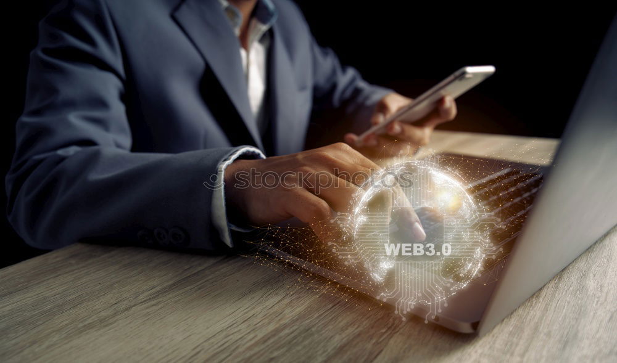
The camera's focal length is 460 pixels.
By my estimate, the smartphone is 48.6 centimeters from the camera.
In camera coordinates, the spot at (x=569, y=285) has a depth of 26.0 centimeters.
The picture puts the spot at (x=378, y=305) at a depth of 24.4 centimeters.
In camera coordinates, the spot at (x=244, y=124) has a depth of 49.9 centimeters.
The spot at (x=82, y=13) sits 42.3 centimeters from the camera.
Going straight from the smartphone at (x=434, y=96) to the spot at (x=82, y=13) covers 35.2 centimeters.
